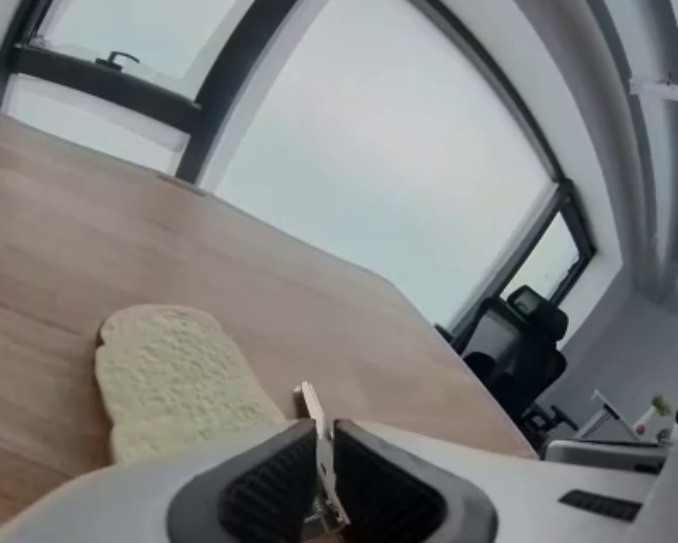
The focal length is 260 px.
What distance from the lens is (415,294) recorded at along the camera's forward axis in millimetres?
1401

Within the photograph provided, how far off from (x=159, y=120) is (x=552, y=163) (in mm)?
1880

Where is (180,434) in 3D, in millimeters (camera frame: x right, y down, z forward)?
(-84, 85, 106)

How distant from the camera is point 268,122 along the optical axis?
0.851 meters

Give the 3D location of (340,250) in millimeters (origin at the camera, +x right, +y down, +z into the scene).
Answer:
(8, -97, 1156)

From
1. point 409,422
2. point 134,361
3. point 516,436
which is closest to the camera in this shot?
point 134,361

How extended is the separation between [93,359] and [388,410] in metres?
0.269

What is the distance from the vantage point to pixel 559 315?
1074 millimetres

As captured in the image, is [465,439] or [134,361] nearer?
[134,361]

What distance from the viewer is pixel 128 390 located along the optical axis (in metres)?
0.108

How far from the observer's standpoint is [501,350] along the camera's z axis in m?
1.137

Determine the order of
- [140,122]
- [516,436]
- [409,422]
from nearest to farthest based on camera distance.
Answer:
[409,422], [516,436], [140,122]

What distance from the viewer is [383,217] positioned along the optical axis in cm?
114.3

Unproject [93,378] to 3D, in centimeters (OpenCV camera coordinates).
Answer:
(-14.7, 6.1, 10.9)

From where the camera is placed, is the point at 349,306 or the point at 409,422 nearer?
the point at 409,422

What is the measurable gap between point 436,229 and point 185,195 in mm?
1109

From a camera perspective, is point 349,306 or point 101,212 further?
point 349,306

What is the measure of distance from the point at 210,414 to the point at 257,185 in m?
0.939

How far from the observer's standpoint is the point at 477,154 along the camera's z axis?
1125 mm

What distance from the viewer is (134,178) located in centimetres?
42.2

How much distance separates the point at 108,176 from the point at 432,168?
1152mm

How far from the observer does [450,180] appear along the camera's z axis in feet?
3.766

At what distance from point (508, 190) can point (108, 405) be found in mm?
1653
